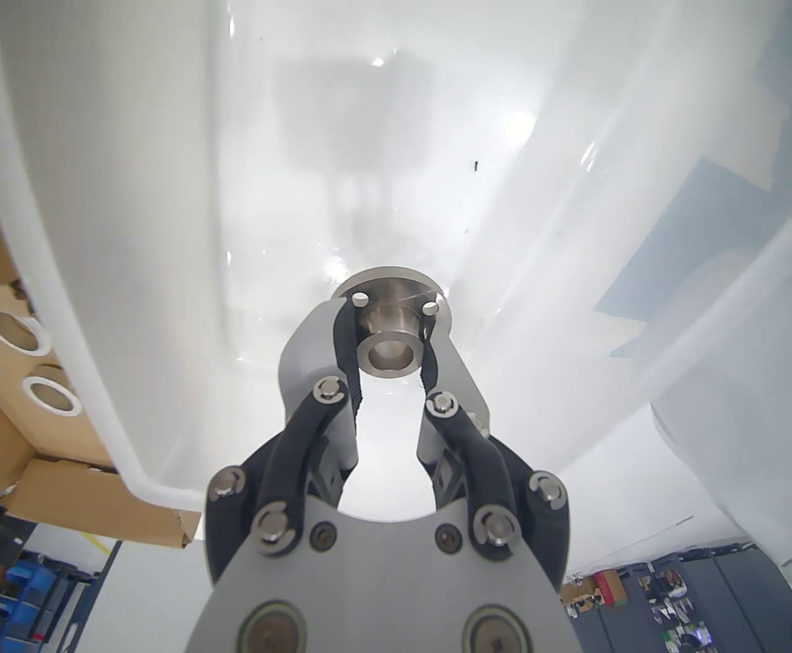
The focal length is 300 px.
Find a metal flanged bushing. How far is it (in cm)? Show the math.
Location: (391, 316)
Edges: (378, 268), (415, 370)
Apparent size = √((415 - 378)² + (370 - 268)²) = 109 px
True size ≈ 5.1 cm
Depth = focal length · true size / apparent size = 300 · 5.1 / 109 = 14.0 cm
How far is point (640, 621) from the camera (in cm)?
335.5
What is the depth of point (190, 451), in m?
0.185
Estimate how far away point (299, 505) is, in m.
0.062
